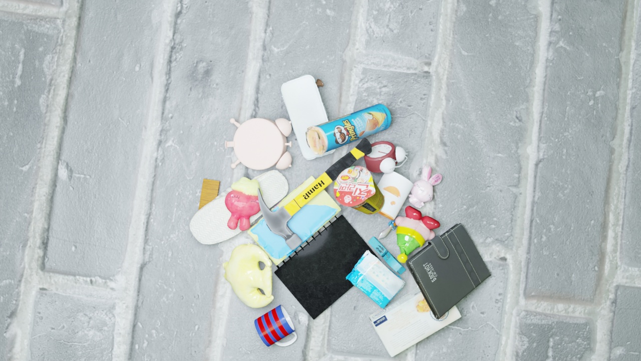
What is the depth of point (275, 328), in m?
1.128
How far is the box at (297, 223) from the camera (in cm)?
117.3
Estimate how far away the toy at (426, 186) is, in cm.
119.4
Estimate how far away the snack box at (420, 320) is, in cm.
117.3
